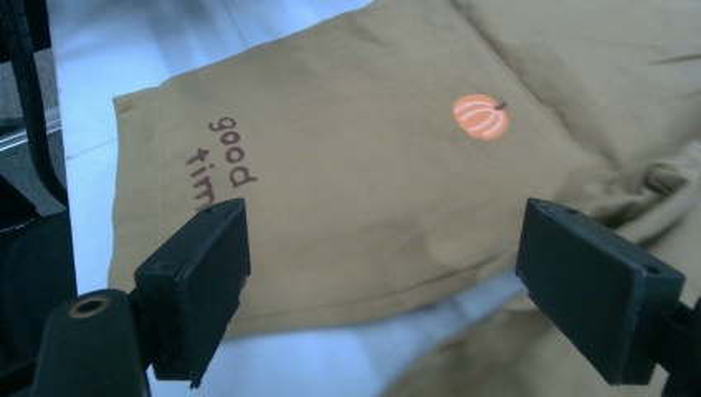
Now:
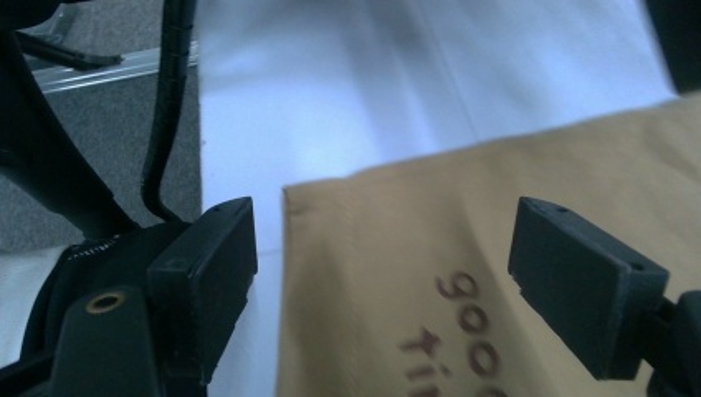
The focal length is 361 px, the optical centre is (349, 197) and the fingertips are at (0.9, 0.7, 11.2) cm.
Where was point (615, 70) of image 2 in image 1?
out of view
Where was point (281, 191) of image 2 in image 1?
[112, 102]
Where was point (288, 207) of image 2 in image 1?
[117, 109]
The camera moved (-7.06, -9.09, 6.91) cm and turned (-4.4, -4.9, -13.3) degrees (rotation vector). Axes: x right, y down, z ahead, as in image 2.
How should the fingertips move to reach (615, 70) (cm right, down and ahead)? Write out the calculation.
Match in image 1: out of view, so can't triangulate
Estimated depth ≈ 15.2 cm
Right of the camera = (x - centre x) · depth / focal length = (615 - 349) · 15.2 / 361 = 11.2 cm
Down from the camera = (y - centre y) · depth / focal length = (70 - 197) · 15.2 / 361 = -5.3 cm
Offset = (right, down, depth) - fingertips = (11.2, -5.3, 15.2) - (0.9, 0.7, 11.2) = (10.3, -6.0, 4.0) cm
If I closed now, would that point be between the fingertips? no
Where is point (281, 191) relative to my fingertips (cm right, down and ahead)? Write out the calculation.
Match in image 1: (112, 102)
Lens distortion: small
Corrected for the turn = (112, 102) rotated by (4.4, 4.9, 13.3) degrees = (178, 29)
Parallax in y = 29 - 191 = -162 px
Pixels from centre = 29 - 197 = -168 px
Depth = (focal length · move down - pixels from centre · move ahead) / parallax = (361 · (-9.09) - (-168) · 6.91) / (-162) = (-3281.49 - (-1160.88)) / (-162) = -2120.61 / (-162) = 13.1 cm
Right of the camera = (x - centre x) · depth / focal length = (281 - 349) · 13.1 / 361 = -2.5 cm
Down from the camera = (y - centre y) · depth / focal length = (191 - 197) · 13.1 / 361 = -0.2 cm
Offset = (right, down, depth) - fingertips = (-2.5, -0.2, 13.1) - (0.9, 0.7, 11.2) = (-3.4, -0.9, 1.9) cm
If I closed now, would that point be between the fingertips? no
